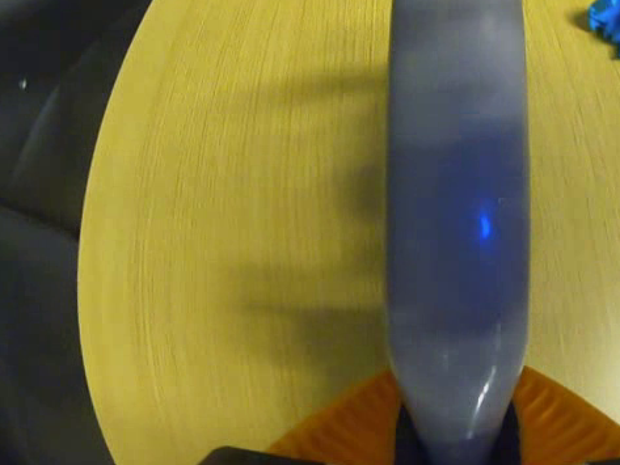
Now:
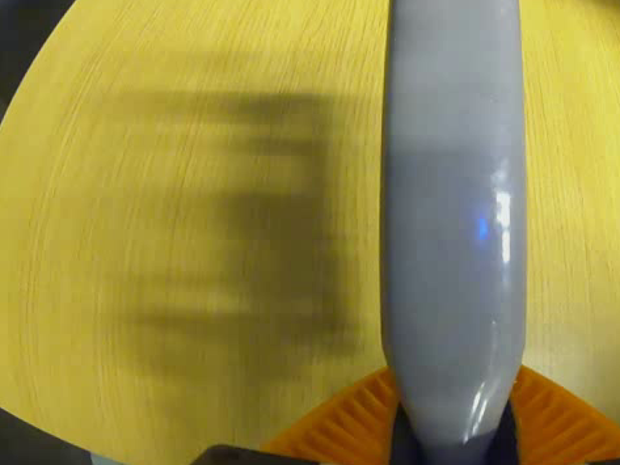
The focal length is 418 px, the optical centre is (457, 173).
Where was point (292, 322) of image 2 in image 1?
hidden
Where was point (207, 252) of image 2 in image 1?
hidden
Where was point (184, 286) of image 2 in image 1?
hidden
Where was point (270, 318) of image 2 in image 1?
hidden
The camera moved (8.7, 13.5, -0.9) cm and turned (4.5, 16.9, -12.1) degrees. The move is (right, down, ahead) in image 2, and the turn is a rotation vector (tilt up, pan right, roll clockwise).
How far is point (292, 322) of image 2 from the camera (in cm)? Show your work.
Same point in image 1: hidden, so can't triangulate
Estimated depth ≈ 20.3 cm
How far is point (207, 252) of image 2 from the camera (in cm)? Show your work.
Same point in image 1: hidden, so can't triangulate
Estimated depth ≈ 20.6 cm
